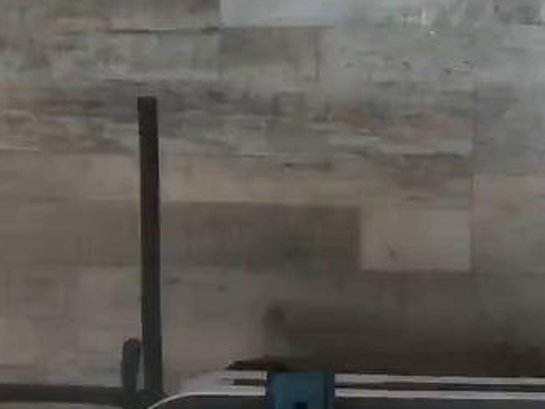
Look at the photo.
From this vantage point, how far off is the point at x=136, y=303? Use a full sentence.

In camera coordinates, the point at x=136, y=303 has a depth of 39.3 inches.

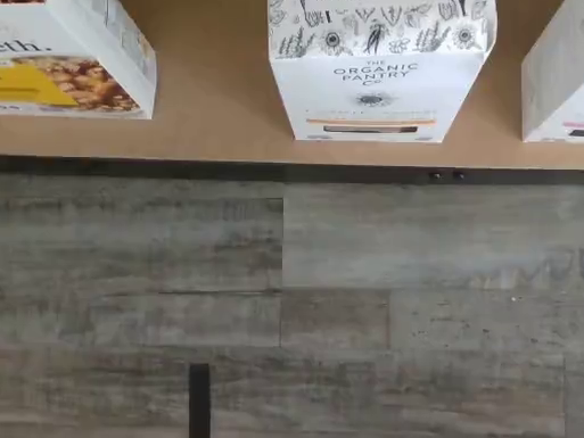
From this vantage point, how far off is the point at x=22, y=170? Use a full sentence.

In camera coordinates, the point at x=22, y=170 has a depth of 25.5 inches.

